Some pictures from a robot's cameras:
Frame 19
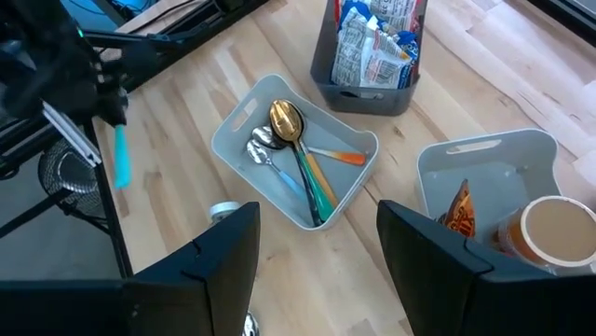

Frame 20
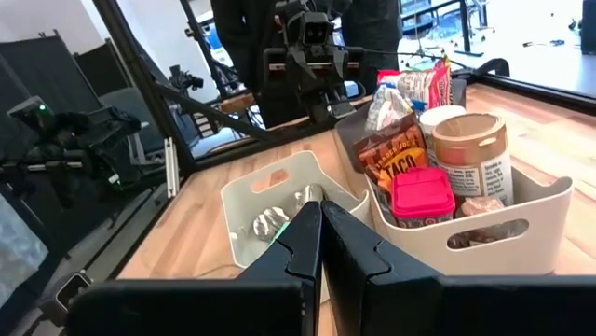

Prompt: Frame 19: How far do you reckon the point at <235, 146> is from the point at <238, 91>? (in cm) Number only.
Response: 13.2

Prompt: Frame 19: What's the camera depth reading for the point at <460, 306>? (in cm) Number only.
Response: 6.3

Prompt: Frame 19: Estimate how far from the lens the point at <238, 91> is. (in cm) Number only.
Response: 52.8

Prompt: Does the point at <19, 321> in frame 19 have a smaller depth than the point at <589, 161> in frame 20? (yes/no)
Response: yes

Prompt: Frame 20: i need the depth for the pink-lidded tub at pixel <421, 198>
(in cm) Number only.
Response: 24.2

